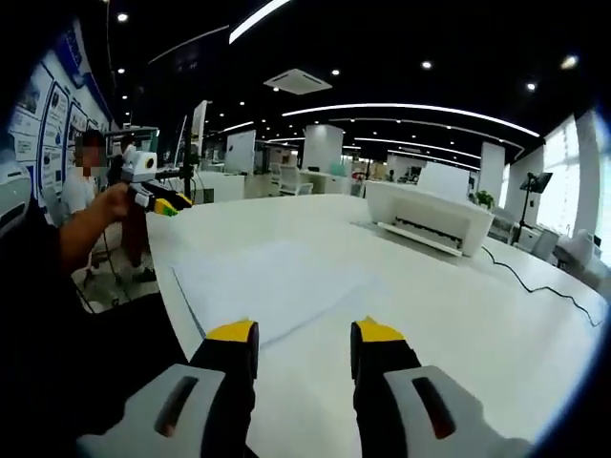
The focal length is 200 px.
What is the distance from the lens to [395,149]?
520.2 cm

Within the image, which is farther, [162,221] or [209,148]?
[209,148]

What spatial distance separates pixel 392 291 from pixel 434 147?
6337mm

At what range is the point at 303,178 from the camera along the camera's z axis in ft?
13.550

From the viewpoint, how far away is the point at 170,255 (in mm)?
321

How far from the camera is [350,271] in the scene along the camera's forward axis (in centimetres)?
34.5

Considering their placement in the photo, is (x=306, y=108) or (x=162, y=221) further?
(x=306, y=108)

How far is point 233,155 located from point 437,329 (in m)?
3.212

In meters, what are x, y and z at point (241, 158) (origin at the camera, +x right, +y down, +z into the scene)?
(-0.917, -1.063, 2.675)

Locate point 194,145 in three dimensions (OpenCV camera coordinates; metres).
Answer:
(-1.927, -1.520, 2.903)

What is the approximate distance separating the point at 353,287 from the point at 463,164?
258.89 inches

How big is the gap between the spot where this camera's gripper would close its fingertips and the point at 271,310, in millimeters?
123

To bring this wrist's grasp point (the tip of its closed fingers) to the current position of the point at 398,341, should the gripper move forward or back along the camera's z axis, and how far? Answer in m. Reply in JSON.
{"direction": "back", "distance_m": 0.051}

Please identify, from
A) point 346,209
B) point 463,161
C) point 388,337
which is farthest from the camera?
point 463,161

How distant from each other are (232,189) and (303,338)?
2203 millimetres

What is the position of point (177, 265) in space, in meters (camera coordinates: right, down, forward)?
(-0.218, 0.057, 0.292)

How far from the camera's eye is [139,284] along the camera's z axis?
1.198m

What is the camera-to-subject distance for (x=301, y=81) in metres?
2.775

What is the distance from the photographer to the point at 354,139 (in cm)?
554.7

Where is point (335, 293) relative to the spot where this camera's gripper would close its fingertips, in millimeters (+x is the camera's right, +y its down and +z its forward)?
(33, 33, 151)

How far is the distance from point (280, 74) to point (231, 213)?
3.176m

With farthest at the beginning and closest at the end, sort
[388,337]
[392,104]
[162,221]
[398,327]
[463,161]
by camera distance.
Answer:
1. [463,161]
2. [392,104]
3. [162,221]
4. [398,327]
5. [388,337]

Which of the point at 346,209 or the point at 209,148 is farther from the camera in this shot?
the point at 209,148

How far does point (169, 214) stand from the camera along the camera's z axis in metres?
0.321

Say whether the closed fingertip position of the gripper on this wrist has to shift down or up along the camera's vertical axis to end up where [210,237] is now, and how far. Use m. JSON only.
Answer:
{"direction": "up", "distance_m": 0.044}

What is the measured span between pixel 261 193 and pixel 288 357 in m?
5.071

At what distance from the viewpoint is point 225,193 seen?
2.116 meters
